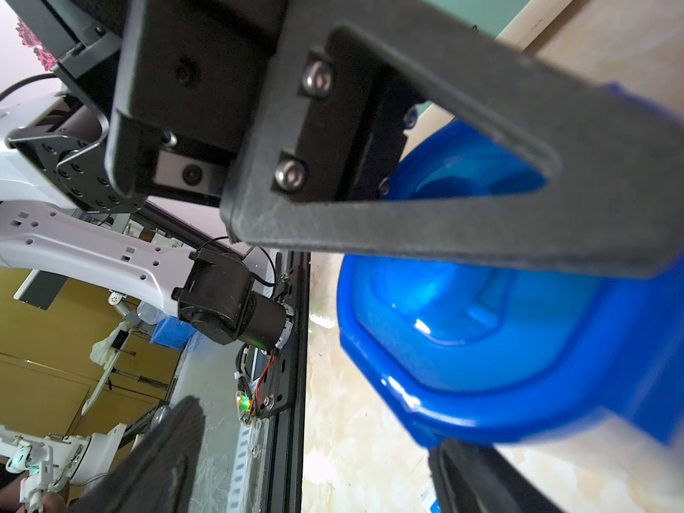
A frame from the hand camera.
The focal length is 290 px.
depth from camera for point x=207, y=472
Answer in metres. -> 0.395 m.
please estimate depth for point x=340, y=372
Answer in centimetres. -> 29.9 cm.
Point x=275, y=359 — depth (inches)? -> 14.8 in.
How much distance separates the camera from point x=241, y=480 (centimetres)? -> 33.2 cm.
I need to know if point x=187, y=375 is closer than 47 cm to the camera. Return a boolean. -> False
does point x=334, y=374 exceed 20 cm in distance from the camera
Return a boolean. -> True
